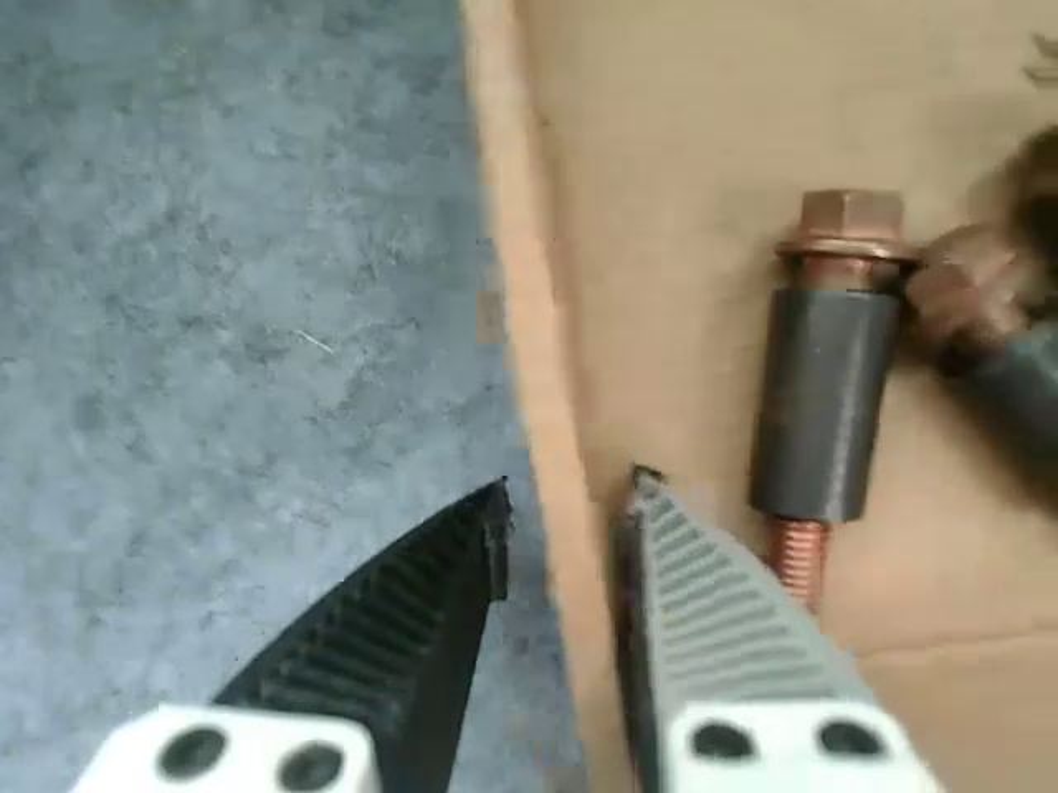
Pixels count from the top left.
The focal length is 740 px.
What's the span of the dark grey cylindrical sleeve at (832,339) along its longest direction in centimetres? It's about 3.6 cm long.
If you stretched a string from the shallow brown cardboard box at (655,132) straight to the dark grey cylindrical sleeve at (832,339), how long would it be in centimetres? Best guess: 4.4 cm.
Could you estimate how far the dark grey cylindrical sleeve at (832,339) is from the camera in centimetres? Roughly 11.6 cm from the viewpoint.
